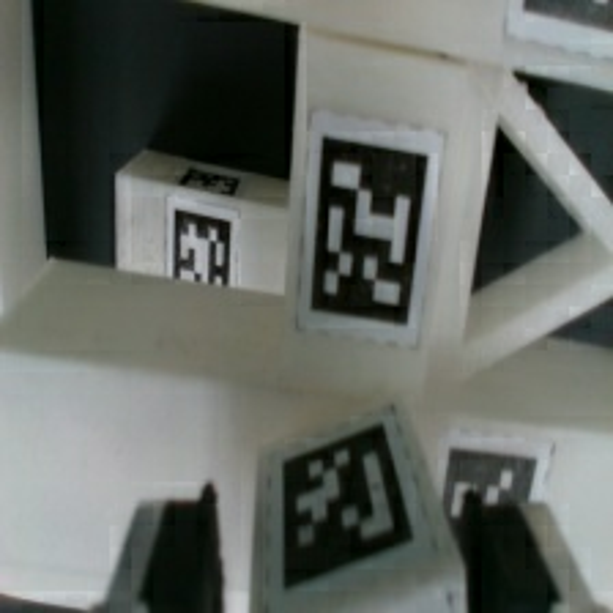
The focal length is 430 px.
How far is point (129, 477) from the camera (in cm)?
9.3
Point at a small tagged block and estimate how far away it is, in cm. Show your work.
Location: (348, 521)
Edges: (258, 509), (439, 509)
Apparent size = 439 - 258 = 181 px
Real size ≈ 3.1 cm
Distance from the camera = focal length · real size / apparent size = 430 · 3.1 / 181 = 7.4 cm
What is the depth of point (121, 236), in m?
0.16
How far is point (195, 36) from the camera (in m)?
0.17
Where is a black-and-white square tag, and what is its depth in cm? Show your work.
Location: (370, 187)
Edges: (309, 221), (428, 235)
Apparent size = √((428 - 309)² + (235 - 221)²) = 120 px
Real size ≈ 2.4 cm
Distance from the camera = focal length · real size / apparent size = 430 · 2.4 / 120 = 8.6 cm
